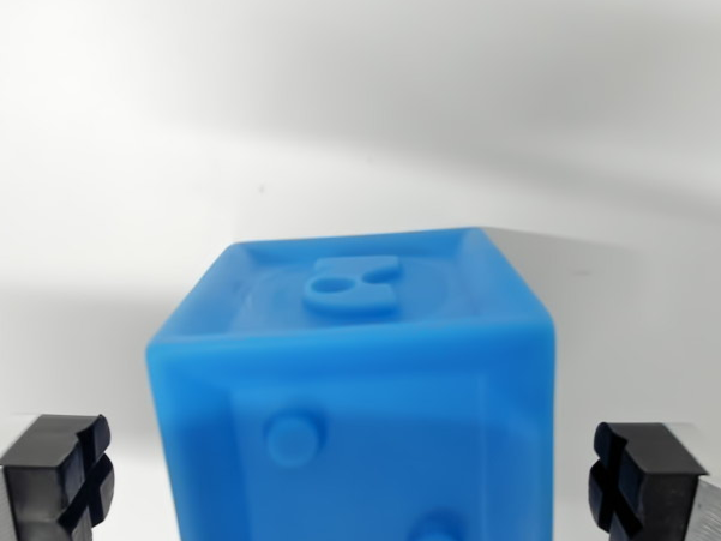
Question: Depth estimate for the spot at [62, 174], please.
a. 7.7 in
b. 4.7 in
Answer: b

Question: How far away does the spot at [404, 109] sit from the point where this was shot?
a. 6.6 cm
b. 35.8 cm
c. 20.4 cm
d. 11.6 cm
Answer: d

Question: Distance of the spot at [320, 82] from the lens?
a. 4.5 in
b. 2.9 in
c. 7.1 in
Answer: a

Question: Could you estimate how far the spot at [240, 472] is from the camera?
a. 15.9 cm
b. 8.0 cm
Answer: b

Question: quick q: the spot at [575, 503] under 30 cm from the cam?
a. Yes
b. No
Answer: a

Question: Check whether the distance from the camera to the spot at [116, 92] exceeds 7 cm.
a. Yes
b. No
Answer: a

